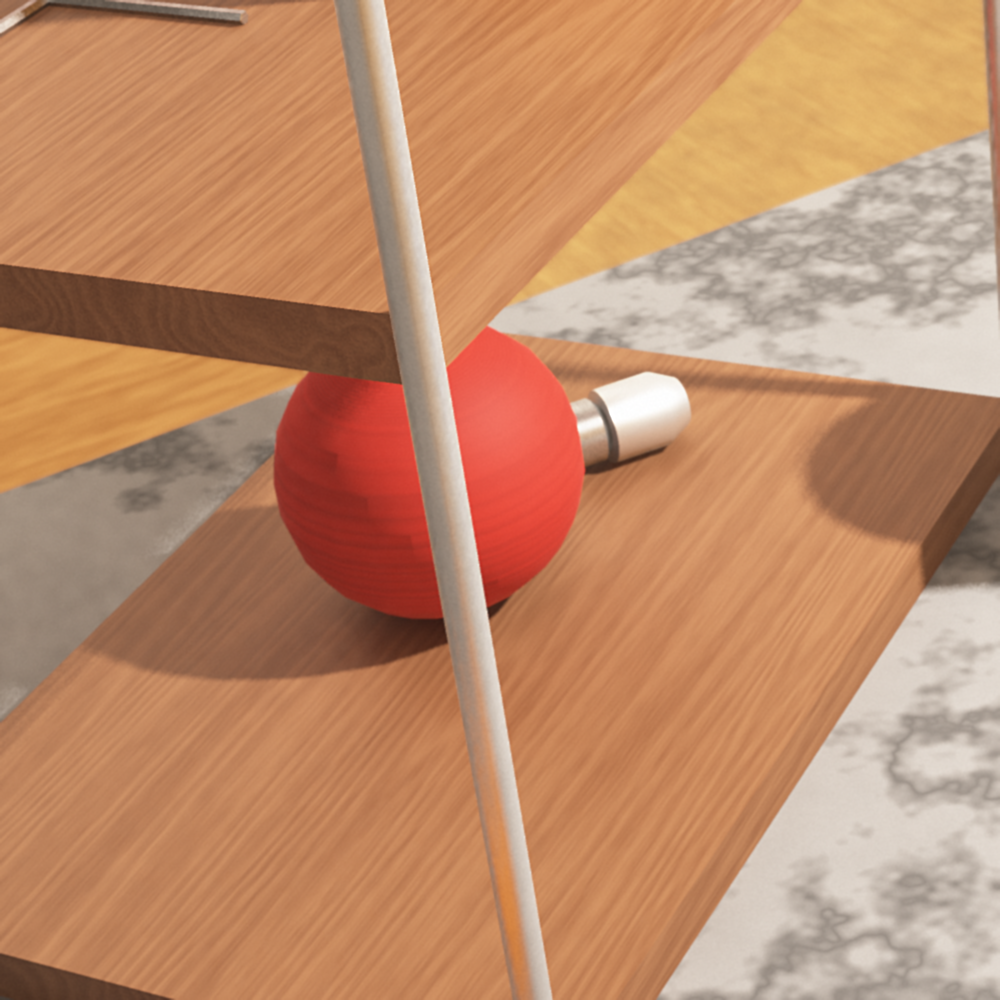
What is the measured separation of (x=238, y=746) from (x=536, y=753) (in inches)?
3.07

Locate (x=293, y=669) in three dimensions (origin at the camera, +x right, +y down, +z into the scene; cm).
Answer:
(-5.4, 4.5, 75.9)

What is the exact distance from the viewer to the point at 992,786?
2.300 feet

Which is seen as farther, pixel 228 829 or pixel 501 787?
pixel 228 829

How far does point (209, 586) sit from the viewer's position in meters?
0.800

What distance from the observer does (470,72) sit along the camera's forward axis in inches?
23.64

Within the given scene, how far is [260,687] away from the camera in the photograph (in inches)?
29.70

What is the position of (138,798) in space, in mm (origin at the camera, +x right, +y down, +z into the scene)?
(-90, 75, 720)

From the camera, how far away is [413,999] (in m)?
0.642

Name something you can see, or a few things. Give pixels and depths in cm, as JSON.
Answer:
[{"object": "plug", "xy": [631, 417], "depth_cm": 81.3}]

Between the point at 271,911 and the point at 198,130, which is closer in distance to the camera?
the point at 198,130

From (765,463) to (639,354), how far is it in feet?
0.259

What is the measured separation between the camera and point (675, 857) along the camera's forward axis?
0.672 meters

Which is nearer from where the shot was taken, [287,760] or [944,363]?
[287,760]

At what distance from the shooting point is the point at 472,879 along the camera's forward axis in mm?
675

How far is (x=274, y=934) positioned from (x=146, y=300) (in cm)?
18.9

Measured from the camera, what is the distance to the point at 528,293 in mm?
2935

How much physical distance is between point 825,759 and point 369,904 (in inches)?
4.90
